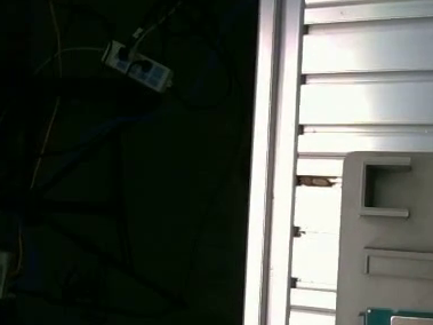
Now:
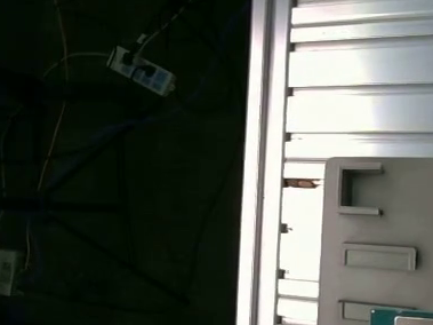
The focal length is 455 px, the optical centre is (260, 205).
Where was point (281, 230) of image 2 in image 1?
[293, 234]
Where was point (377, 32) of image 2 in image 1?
[402, 12]
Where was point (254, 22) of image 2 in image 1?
[262, 3]
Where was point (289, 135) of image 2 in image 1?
[302, 128]
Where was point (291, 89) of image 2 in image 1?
[305, 77]
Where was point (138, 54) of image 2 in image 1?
[134, 49]
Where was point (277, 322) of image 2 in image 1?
out of view
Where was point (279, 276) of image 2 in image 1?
[291, 285]
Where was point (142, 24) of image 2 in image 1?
[138, 18]
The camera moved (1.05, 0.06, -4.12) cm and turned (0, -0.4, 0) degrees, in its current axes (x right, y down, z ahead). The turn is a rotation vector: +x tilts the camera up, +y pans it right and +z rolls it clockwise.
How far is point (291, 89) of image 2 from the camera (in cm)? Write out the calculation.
Same point in image 1: (305, 77)
Lens distortion: small
Corrected for the turn = (305, 77) rotated by (0, 0.4, 0) degrees = (308, 77)
Disparity in x = 308 − 291 = 17 px
Pixels from centre = 308 − 260 = 48 px
Depth = (focal length × move right − pixels from centre × move ahead) ÷ disparity = (455 × 1.05 − 48 × (-4.12)) ÷ 17 = (477.75 − (-197.76)) ÷ 17 = 675.51 ÷ 17 = 39.7 cm
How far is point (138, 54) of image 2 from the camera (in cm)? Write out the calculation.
Same point in image 1: (134, 49)
Lens distortion: small
Corrected for the turn = (134, 49) rotated by (0, 0.4, 0) degrees = (137, 49)
Disparity in y = 49 − 54 = -5 px, too small to triangulate
Estimated depth ≈ 123.8 cm
